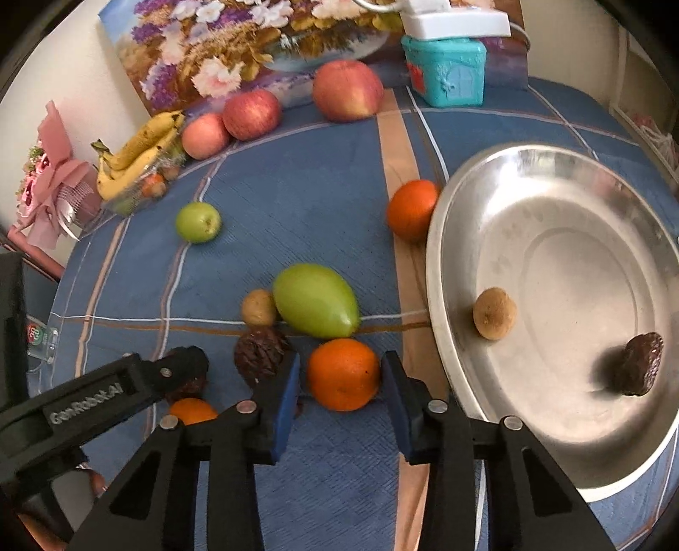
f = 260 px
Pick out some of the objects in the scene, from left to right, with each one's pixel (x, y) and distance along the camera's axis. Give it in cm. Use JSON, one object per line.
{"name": "red apple", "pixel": [204, 137], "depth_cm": 26.2}
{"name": "red apple", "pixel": [252, 115], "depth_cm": 24.0}
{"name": "brown longan", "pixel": [258, 309], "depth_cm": 14.5}
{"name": "dried red date", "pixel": [258, 354], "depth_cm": 12.6}
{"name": "green mango", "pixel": [314, 299], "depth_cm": 12.5}
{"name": "red apple", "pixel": [343, 90], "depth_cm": 19.5}
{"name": "brown longan", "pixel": [495, 313], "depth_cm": 10.9}

